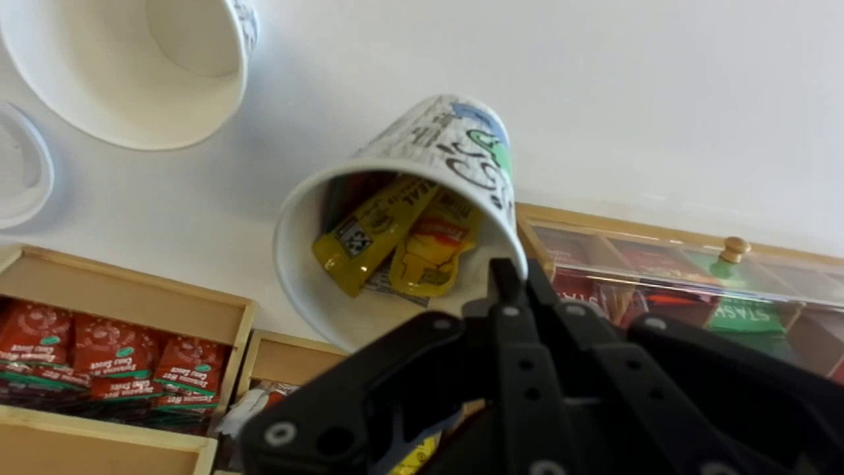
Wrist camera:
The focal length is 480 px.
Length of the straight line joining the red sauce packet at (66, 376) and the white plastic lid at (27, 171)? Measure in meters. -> 0.135
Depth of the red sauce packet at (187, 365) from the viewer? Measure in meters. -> 0.320
